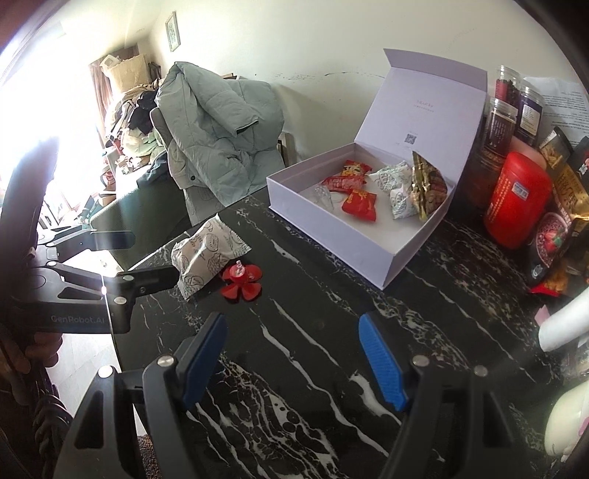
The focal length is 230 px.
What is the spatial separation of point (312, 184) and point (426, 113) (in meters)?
0.270

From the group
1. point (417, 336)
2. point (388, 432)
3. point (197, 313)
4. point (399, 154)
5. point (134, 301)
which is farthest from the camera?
point (399, 154)

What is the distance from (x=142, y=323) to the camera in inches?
9.53

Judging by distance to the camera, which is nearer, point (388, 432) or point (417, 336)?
point (388, 432)

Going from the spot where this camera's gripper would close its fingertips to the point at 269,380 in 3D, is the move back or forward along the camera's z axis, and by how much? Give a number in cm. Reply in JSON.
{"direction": "forward", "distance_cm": 6.5}

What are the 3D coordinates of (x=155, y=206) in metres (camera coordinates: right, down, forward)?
(-0.634, -0.225, 0.894)

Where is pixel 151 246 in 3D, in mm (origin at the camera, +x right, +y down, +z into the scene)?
(-703, -44, 969)

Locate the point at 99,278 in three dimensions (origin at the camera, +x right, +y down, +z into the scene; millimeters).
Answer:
(-112, 14, 95)

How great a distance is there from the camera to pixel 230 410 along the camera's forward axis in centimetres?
17.4

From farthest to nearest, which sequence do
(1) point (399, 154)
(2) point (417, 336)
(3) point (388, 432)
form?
1. (1) point (399, 154)
2. (2) point (417, 336)
3. (3) point (388, 432)

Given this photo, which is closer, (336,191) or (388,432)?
(388,432)

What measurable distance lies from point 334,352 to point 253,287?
0.120m

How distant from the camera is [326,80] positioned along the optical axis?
592 millimetres

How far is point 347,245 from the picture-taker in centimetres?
26.2

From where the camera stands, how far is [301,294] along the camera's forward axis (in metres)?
0.259

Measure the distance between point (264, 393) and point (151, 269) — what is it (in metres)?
0.149

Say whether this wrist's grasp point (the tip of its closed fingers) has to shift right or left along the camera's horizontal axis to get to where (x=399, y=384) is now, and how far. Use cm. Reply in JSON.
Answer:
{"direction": "right", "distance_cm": 3.7}

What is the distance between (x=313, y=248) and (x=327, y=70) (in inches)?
26.02

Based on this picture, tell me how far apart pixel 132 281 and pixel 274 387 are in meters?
0.157

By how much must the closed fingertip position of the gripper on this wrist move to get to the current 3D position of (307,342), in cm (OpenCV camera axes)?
(1.4, 5.2, 8.9)

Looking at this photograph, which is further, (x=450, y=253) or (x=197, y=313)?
(x=450, y=253)

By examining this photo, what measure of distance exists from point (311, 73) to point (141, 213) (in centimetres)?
92.0

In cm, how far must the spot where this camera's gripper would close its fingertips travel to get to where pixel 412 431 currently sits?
9.4

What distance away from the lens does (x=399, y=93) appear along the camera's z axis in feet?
1.100

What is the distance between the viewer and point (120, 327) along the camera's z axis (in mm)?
90

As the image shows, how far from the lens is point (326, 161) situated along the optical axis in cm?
39.3

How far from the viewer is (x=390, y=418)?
0.508ft
